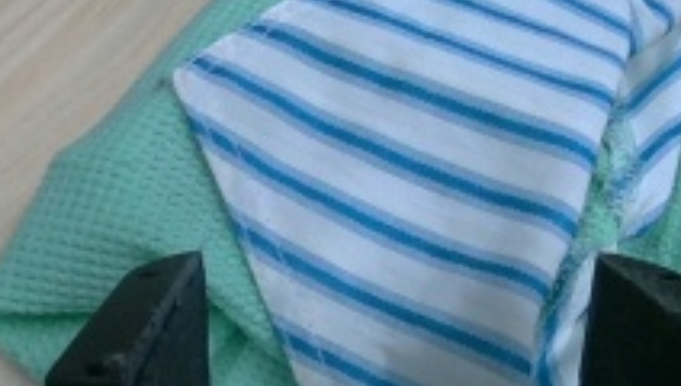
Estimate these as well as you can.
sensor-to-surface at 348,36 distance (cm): 14.8
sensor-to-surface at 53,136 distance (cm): 16.7
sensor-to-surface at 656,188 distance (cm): 15.6
